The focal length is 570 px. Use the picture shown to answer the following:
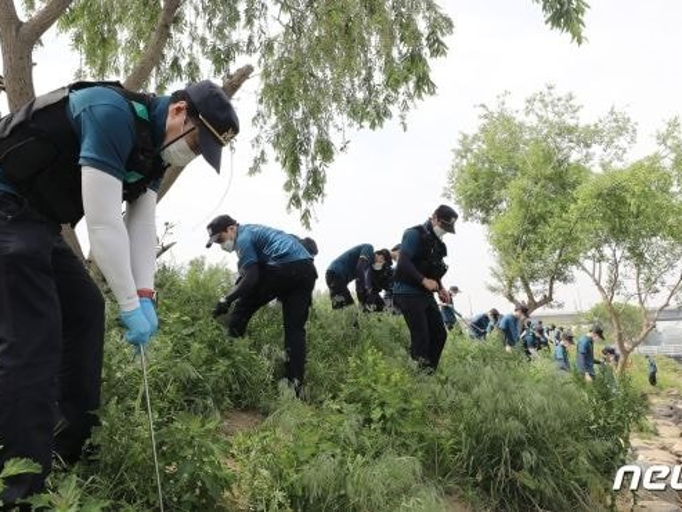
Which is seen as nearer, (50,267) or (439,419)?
(50,267)

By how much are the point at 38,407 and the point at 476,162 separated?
26.0 meters

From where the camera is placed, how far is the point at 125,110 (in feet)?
6.62

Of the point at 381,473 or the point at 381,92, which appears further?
the point at 381,92

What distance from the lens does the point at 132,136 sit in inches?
79.9

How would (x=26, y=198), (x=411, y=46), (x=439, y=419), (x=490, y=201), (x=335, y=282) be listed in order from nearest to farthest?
(x=26, y=198) < (x=439, y=419) < (x=411, y=46) < (x=335, y=282) < (x=490, y=201)

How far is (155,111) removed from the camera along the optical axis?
2184 mm

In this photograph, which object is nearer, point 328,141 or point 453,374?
point 453,374

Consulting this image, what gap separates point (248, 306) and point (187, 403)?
1.23 m

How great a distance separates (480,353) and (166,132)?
562 cm

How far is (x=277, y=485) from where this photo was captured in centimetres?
265

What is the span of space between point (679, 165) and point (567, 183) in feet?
14.5

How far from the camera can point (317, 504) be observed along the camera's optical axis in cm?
268

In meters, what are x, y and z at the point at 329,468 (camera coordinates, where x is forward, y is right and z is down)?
(2.76, -0.05, 1.03)

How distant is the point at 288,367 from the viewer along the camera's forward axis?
461 cm

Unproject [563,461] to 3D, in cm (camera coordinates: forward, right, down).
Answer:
(421, 166, 153)

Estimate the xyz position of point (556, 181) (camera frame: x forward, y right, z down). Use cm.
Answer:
(2387, 910, -312)

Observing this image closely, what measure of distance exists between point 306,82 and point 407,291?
10.2ft

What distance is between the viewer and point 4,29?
17.1 ft

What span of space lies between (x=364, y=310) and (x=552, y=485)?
3.97 meters

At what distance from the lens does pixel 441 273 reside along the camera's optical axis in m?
5.70

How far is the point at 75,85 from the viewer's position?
6.97 ft

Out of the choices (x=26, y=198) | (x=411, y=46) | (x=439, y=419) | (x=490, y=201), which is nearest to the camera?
(x=26, y=198)
